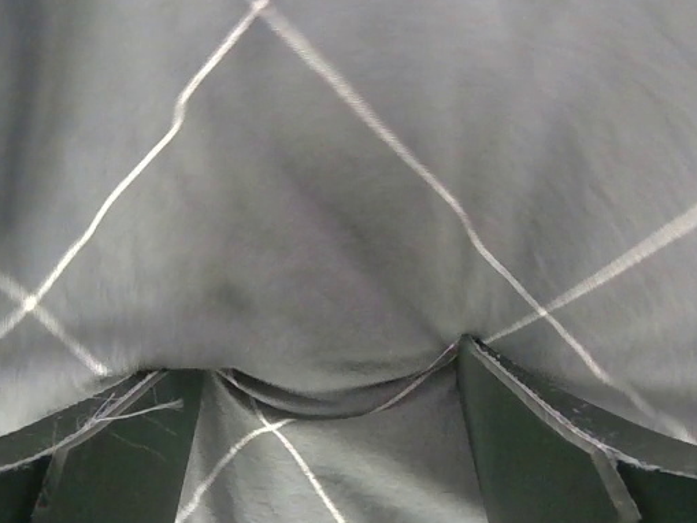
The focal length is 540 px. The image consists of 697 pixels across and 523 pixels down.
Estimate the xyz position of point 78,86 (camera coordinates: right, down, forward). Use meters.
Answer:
(-0.053, -0.034, 0.104)

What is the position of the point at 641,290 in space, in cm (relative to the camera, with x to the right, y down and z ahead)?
(6.0, 0.6, 11.0)

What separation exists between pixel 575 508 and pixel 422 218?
6.2cm

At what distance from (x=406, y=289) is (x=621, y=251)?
0.045m

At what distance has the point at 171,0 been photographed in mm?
100

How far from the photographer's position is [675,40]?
0.323 feet

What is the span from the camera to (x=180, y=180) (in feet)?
0.366

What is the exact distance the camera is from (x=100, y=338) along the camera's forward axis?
0.118 metres

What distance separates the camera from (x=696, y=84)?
100 millimetres

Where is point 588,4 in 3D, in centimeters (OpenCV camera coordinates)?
(4.4, -4.7, 10.0)

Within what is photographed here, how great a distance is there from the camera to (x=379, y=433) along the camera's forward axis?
0.127 meters

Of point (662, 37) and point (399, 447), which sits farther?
point (399, 447)

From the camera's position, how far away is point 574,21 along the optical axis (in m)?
0.101

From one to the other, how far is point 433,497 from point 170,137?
102 millimetres

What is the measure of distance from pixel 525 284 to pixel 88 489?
0.299 ft

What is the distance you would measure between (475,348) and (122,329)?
0.257 feet

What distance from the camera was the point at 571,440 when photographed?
0.266 ft

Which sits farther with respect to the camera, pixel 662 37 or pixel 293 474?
pixel 293 474

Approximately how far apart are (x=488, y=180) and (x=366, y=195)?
26 mm

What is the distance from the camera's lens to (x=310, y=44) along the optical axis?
10.5 centimetres
